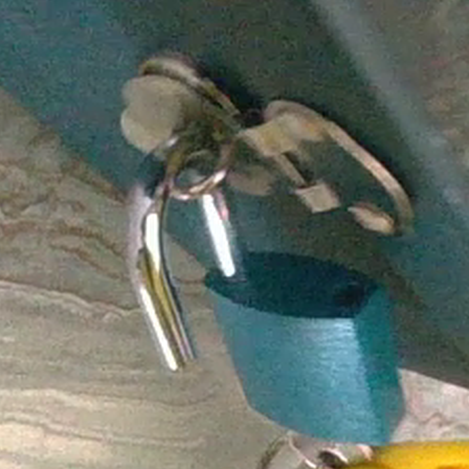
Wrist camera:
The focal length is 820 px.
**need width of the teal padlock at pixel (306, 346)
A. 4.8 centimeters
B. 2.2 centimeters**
B

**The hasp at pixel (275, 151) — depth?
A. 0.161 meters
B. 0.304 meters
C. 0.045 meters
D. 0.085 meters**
D

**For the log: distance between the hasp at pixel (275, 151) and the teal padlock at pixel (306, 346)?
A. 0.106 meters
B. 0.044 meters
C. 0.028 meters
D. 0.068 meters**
C

